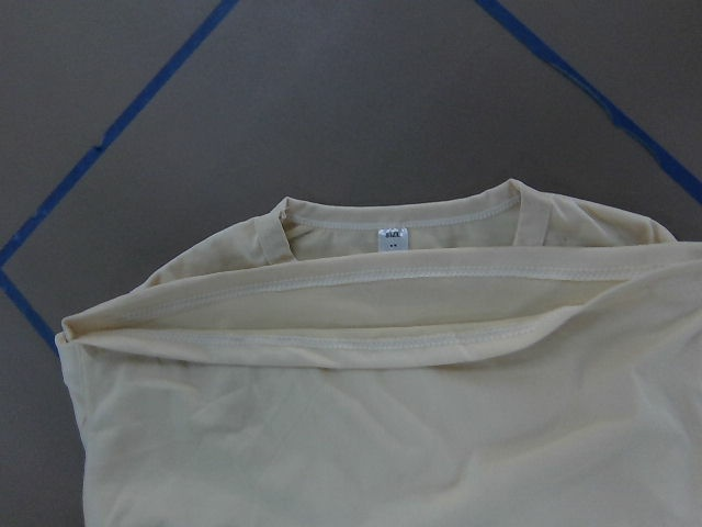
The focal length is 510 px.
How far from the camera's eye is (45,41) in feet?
1.29

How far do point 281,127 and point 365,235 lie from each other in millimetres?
98

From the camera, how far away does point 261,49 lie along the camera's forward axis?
36.3cm

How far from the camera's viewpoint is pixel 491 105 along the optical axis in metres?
0.34

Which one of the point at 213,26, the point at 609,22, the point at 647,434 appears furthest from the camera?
the point at 213,26

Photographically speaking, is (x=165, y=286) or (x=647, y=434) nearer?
(x=647, y=434)

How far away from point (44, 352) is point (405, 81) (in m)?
0.33

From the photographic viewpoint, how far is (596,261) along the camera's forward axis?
0.31 metres

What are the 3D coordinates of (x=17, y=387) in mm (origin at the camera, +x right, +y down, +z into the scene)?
(-255, 95, 384)

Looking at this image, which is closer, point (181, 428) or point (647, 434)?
point (647, 434)

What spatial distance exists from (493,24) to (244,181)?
0.656 feet

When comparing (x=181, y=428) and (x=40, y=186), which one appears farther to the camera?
(x=40, y=186)

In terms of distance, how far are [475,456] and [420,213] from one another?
0.16m

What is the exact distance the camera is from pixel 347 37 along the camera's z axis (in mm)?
354

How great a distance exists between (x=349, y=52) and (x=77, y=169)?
0.727ft

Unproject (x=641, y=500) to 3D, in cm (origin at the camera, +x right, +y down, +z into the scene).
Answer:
(16.9, 13.9, 29.5)

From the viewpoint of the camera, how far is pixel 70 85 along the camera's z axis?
38.7cm

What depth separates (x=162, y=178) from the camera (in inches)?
14.66

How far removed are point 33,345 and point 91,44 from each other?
23.3 centimetres

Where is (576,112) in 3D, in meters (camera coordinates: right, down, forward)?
(0.145, -0.097, 0.328)

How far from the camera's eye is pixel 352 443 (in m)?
0.33

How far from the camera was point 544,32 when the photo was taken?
0.33 meters

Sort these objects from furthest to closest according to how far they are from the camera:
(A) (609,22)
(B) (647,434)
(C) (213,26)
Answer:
(C) (213,26) → (A) (609,22) → (B) (647,434)
